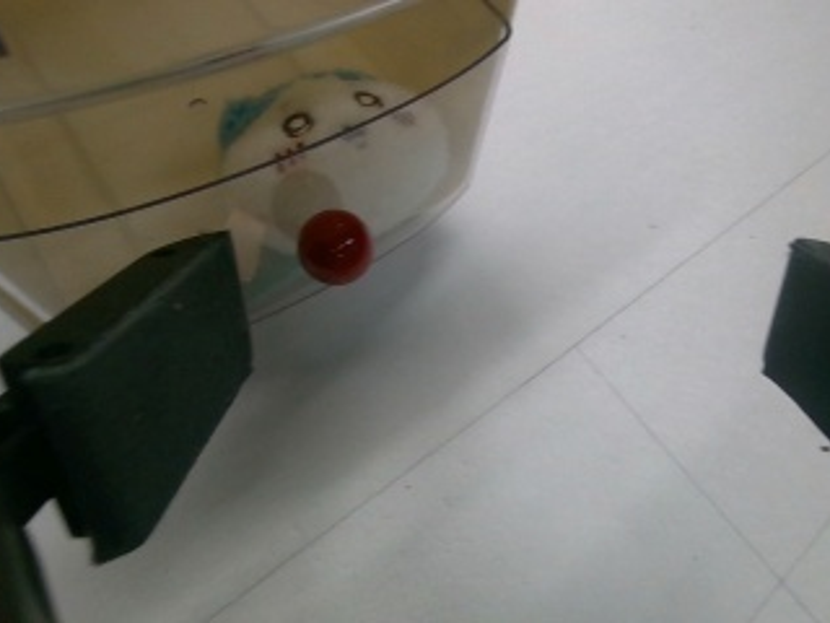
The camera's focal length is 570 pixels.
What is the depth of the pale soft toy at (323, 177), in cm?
15.6
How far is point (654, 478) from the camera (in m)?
0.173
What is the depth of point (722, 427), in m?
0.185
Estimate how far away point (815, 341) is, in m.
0.078
